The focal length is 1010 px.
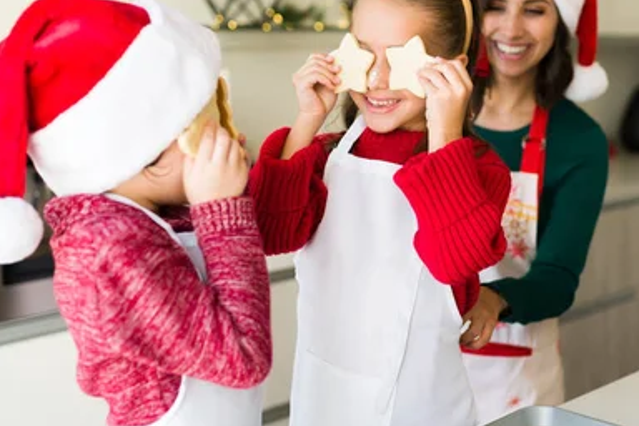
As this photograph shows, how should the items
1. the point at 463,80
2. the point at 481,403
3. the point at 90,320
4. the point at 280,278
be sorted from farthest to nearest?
1. the point at 280,278
2. the point at 481,403
3. the point at 463,80
4. the point at 90,320

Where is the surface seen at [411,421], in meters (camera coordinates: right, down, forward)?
(0.11, 0.25, 1.21)

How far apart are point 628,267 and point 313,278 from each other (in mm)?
2142

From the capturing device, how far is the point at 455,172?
1.09m

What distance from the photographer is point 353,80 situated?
1.17 metres

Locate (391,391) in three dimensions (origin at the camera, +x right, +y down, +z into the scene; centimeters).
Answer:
(9, 21, 120)

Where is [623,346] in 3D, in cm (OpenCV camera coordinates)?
(98, 44, 326)

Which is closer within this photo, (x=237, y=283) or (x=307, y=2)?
(x=237, y=283)

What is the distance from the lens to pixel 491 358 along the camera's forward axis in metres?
1.71

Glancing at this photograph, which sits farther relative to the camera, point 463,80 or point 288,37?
point 288,37

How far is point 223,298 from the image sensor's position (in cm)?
93

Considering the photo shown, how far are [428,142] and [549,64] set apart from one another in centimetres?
65

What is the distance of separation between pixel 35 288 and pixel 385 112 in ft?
3.76

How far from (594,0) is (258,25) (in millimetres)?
911

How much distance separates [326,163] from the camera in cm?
126

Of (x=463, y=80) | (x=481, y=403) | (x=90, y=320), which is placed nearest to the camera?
(x=90, y=320)

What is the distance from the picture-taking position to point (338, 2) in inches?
105

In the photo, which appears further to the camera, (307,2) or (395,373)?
(307,2)

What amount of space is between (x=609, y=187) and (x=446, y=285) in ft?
6.47

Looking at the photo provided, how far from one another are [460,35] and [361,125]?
0.17 m

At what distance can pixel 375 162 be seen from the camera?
1.21 m

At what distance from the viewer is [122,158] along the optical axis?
923 millimetres

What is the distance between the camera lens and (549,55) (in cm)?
178
